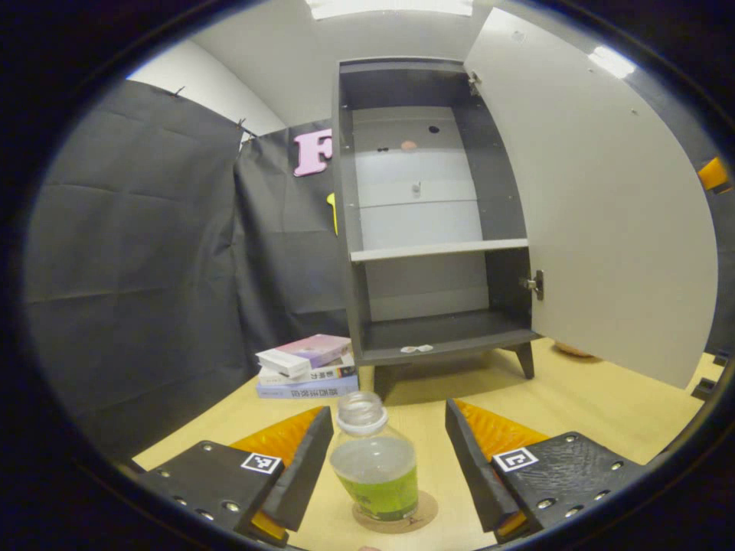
- Does the gap between the lens and the cabinet near [429, 229] exceed 100 cm?
- No
- Which is at a greater distance from the camera, the spot at [334, 291] or the spot at [363, 364]?
- The spot at [334, 291] is more distant.
- What is the distance between the camera and the spot at [227, 304], in centimetres?
- It's 90.1 cm away.
- Distance of the spot at [306, 311] from the lens, in centimetres?
- I'd estimate 96.8 cm.
- Need to know if the spot at [347, 138] is further from the camera than the spot at [538, 226].
- Yes
- Compute the norm of the vector from the spot at [347, 138] to the cabinet near [429, 229]. Report lengths in centimetres.
- Around 35.7 cm, point to point.
